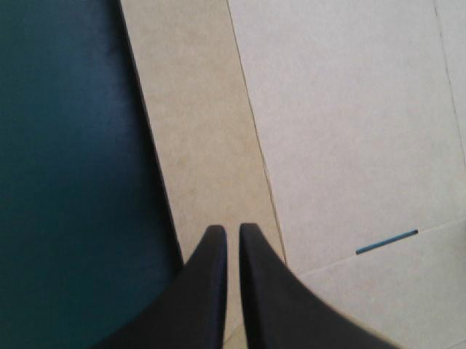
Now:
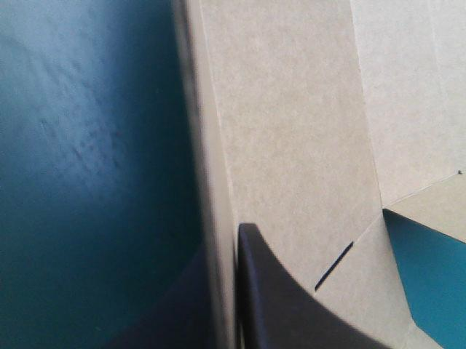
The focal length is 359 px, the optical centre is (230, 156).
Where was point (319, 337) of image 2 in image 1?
on the gripper
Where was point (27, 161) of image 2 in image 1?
out of view
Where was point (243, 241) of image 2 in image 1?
on the gripper
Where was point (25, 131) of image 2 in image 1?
out of view
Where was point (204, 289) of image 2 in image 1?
on the gripper
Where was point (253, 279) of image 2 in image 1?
on the gripper
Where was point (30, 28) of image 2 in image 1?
out of view
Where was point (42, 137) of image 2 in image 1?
out of view
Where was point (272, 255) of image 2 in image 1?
on the gripper
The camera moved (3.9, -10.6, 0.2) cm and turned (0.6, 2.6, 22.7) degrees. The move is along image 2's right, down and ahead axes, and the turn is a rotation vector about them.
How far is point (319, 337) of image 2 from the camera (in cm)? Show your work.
In image 1: it moves with the camera, so can't triangulate
Estimated depth ≈ 6.0 cm
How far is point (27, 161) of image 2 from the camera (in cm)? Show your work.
In image 1: out of view, so can't triangulate
Estimated depth ≈ 23.4 cm
